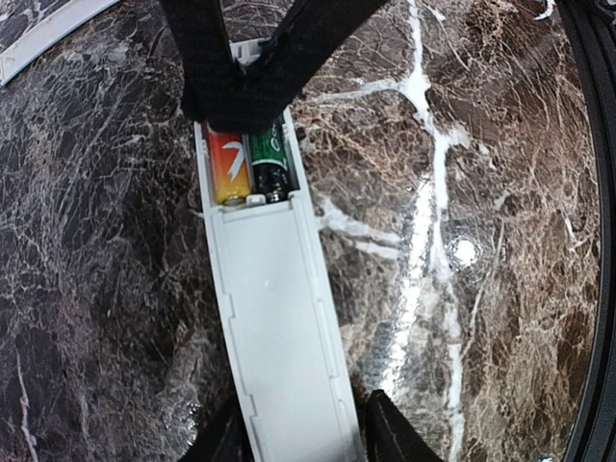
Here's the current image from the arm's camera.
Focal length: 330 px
If objects are stored in an array ordered by image column, with index 0 at the left, which gets index 0: the white strip at <75, 13> or the dark green battery at <268, 156>? Return JSON. -> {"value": "the white strip"}
If a tool sweeps the white strip at <75, 13> leftward in the camera image, does the white strip at <75, 13> get closer to the dark green battery at <268, 156>? Return JSON. -> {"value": "no"}
Scanning this photo from bottom to top, which of the white strip at <75, 13> or the dark green battery at <268, 156> do you reach last? Return JSON. -> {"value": "the white strip"}
